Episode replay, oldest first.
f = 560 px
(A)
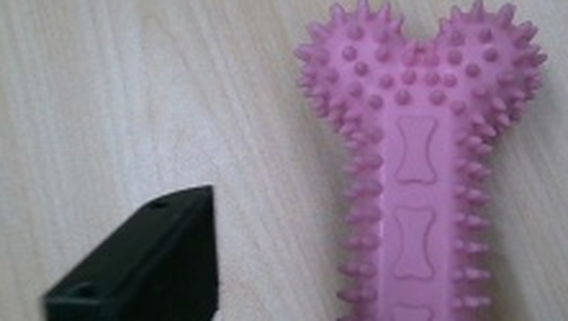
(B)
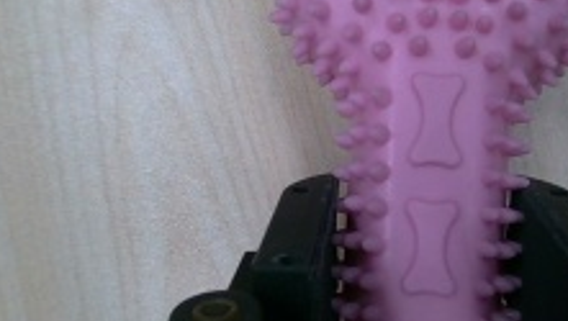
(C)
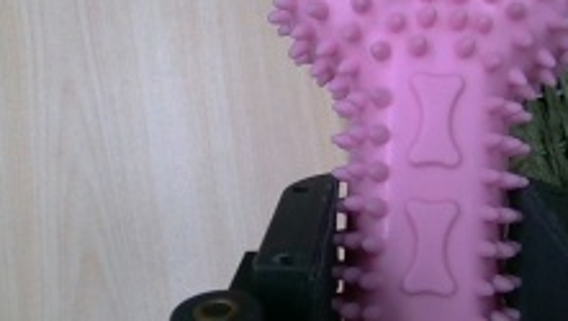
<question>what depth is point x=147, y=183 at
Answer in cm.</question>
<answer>28.1 cm</answer>
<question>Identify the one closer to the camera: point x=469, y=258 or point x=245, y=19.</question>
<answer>point x=469, y=258</answer>
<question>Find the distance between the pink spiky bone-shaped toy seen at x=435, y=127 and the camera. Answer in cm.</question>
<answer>7.8 cm</answer>
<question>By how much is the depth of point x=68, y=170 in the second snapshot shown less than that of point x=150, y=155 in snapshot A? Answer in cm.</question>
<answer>3.7 cm</answer>
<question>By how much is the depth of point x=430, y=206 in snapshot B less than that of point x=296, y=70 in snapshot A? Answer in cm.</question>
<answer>8.7 cm</answer>
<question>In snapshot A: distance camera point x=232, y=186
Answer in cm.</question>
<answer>15.8 cm</answer>
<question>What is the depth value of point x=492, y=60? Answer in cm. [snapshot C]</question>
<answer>7.7 cm</answer>
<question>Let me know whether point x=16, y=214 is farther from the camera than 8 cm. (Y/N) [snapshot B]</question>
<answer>Y</answer>
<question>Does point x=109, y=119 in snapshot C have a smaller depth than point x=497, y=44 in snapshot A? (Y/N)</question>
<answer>N</answer>
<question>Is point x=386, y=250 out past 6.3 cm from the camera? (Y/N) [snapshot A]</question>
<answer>Y</answer>
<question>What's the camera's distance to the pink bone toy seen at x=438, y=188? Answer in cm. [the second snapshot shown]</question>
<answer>7.4 cm</answer>
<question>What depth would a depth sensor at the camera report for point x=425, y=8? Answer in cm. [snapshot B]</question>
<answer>7.6 cm</answer>
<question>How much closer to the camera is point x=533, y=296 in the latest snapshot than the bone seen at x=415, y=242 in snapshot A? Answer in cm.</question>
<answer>4.1 cm</answer>
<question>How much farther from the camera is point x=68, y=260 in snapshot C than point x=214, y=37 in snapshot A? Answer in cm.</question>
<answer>11.3 cm</answer>
